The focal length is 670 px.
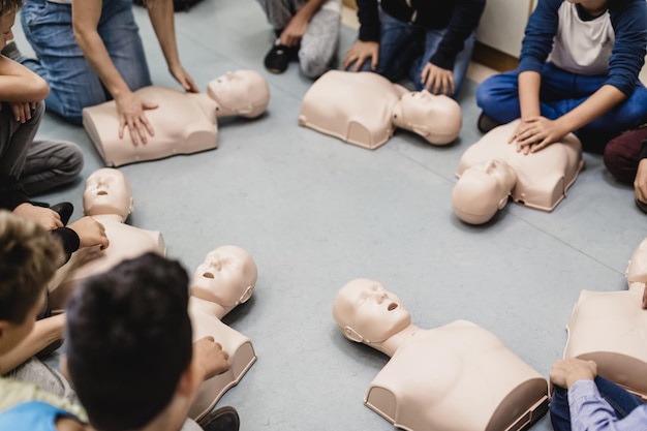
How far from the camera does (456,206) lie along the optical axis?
1.58 meters

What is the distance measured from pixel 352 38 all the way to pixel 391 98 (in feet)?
2.07

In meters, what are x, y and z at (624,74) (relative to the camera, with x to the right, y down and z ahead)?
(0.74, -0.35, 1.64)

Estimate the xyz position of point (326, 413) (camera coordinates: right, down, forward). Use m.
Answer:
(0.00, 0.36, 1.22)

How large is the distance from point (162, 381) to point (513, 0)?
1765 mm

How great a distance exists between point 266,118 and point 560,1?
88 cm

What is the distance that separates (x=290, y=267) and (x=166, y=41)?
0.86m

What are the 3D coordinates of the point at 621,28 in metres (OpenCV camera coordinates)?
(0.72, -0.45, 1.62)

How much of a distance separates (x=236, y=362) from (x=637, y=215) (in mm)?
1042

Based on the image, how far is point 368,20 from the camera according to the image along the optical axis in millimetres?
2123

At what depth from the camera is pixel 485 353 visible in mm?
1153

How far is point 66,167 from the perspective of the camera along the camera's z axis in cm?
171

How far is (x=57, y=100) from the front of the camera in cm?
197

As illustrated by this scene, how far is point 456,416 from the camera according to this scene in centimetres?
109

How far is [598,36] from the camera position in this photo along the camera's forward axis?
1706 millimetres

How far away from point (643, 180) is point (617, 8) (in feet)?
1.40

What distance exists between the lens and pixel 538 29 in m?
1.75

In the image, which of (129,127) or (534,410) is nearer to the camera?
(534,410)

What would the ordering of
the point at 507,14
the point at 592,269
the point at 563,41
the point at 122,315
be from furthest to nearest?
the point at 507,14, the point at 563,41, the point at 592,269, the point at 122,315

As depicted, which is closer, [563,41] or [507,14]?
[563,41]

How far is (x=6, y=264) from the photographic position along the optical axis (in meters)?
0.79

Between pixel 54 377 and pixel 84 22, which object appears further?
pixel 84 22

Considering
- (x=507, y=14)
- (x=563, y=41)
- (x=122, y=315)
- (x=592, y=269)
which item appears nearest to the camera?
(x=122, y=315)
